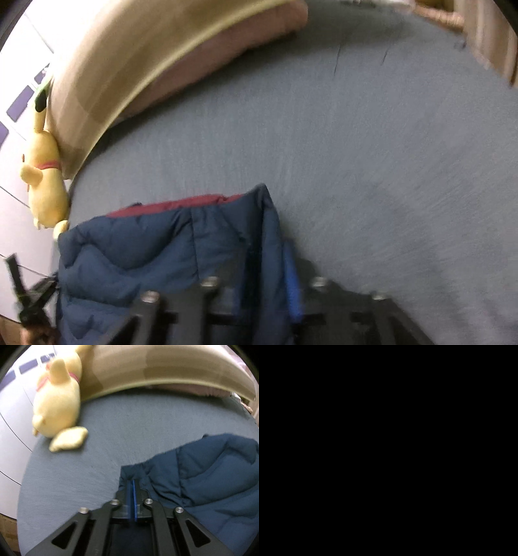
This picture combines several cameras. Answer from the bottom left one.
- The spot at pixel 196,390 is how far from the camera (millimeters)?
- ~276 millimeters
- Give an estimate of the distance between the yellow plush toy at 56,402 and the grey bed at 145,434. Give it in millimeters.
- ~216 millimeters
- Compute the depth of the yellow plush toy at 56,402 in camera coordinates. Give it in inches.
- ~6.0 inches
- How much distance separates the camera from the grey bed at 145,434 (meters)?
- ~0.199 meters
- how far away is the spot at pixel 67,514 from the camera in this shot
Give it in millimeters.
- ~127 millimeters
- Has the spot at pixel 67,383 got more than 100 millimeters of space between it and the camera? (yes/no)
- yes
